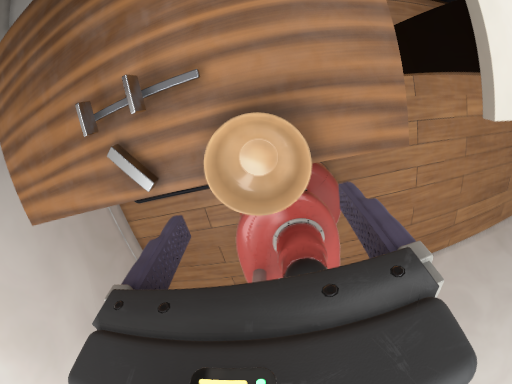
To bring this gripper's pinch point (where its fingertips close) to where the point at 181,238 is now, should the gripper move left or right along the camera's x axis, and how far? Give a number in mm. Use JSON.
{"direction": "left", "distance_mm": 54}

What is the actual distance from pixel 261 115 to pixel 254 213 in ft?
0.39

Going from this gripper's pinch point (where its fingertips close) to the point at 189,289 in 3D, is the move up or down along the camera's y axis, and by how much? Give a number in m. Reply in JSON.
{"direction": "down", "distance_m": 0.018}

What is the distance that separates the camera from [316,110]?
26.6 cm

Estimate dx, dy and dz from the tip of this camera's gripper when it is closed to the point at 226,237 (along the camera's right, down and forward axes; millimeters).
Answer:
(-169, 243, 1077)

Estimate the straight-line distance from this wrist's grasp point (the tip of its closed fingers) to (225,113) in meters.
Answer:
0.17

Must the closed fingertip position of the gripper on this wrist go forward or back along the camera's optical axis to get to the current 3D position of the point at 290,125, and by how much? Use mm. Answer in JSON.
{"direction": "forward", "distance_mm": 75}

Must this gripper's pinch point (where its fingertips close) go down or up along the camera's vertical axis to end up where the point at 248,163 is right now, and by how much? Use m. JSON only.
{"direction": "up", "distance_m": 0.052}

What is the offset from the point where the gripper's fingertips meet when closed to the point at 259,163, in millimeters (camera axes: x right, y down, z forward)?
(2, -52, 140)

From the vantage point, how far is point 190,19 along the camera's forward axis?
8.64 inches

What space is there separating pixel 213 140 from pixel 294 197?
116mm

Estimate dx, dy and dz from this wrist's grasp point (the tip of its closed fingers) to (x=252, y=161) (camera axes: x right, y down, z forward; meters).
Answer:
(-0.008, -0.054, 0.139)

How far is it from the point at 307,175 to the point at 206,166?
0.12 metres

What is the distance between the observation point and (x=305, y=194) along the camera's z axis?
637mm

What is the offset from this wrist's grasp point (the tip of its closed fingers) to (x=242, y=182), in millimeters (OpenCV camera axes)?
(-21, -27, 145)

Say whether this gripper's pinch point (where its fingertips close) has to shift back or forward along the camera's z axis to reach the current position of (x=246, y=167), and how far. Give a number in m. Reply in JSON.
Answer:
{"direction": "forward", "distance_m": 0.143}

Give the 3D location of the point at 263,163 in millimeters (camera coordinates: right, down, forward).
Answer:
(10, -38, 292)

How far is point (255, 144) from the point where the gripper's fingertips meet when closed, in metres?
0.15

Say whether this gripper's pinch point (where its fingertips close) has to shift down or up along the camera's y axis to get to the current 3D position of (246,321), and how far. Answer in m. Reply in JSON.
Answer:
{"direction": "down", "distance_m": 0.020}

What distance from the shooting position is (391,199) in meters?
1.09
